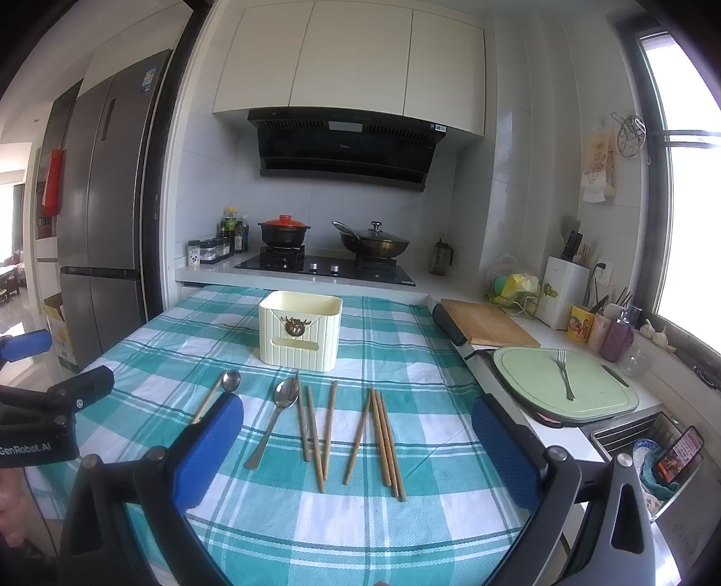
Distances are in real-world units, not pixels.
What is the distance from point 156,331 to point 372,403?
573 mm

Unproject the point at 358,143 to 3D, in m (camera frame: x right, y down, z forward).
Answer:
(0.012, -0.821, 1.172)

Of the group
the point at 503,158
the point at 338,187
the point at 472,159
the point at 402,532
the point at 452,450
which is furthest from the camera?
the point at 338,187

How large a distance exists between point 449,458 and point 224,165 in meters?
1.563

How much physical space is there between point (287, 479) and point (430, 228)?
4.797ft

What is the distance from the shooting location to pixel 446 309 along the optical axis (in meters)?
0.832

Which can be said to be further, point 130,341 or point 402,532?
point 130,341

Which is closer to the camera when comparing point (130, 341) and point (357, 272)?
point (130, 341)

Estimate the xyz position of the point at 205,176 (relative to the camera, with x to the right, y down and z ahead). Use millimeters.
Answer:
(-711, -642, 1052)

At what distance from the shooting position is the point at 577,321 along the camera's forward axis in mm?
720

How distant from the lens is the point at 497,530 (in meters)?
0.227

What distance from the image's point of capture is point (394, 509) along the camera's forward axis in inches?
10.75

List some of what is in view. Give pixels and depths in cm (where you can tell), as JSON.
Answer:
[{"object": "wooden board", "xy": [486, 322], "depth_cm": 72.4}, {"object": "fork", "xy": [562, 366], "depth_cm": 50.2}, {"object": "dish rack", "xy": [649, 446]}]

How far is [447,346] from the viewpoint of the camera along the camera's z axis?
0.734m

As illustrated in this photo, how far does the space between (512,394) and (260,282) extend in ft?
2.927

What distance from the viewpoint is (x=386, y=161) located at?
123.4 cm

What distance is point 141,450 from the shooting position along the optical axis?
0.266 metres

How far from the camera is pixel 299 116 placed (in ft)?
3.170
